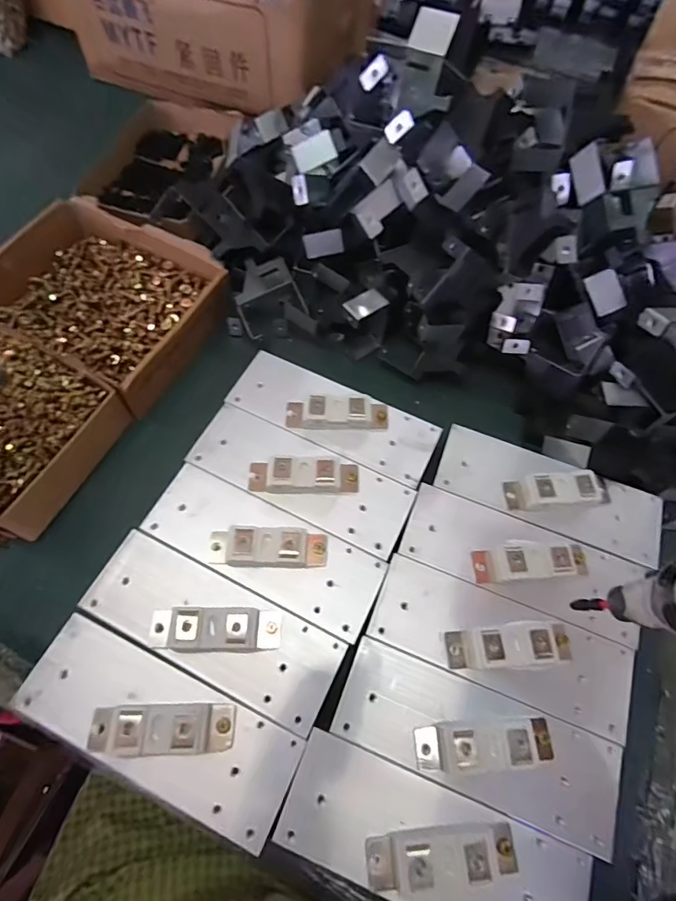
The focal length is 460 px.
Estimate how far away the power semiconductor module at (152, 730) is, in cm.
29.6
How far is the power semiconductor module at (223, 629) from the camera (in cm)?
32.4
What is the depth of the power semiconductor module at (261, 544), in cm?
35.1
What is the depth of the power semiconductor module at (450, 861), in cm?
27.5
